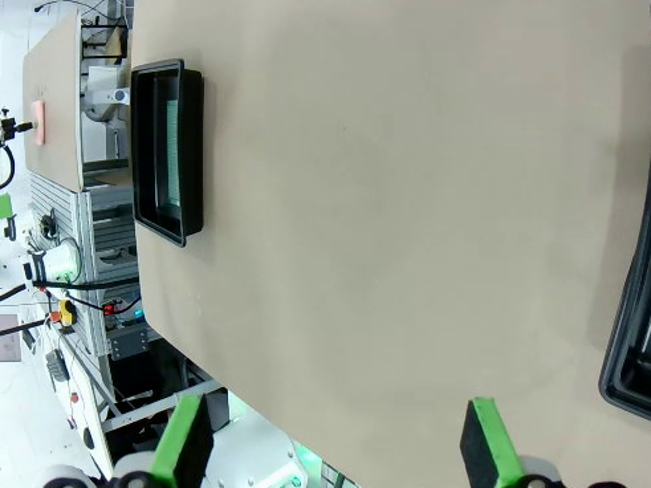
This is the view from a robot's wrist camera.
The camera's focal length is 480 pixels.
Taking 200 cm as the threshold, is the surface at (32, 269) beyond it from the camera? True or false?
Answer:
False.
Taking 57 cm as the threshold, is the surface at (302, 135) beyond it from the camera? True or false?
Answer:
False.
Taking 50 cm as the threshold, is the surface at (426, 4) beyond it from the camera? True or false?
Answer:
False.
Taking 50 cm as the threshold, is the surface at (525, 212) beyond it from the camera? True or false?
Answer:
False.
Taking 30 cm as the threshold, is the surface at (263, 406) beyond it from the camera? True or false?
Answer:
True.
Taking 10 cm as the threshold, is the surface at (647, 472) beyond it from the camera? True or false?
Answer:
True.
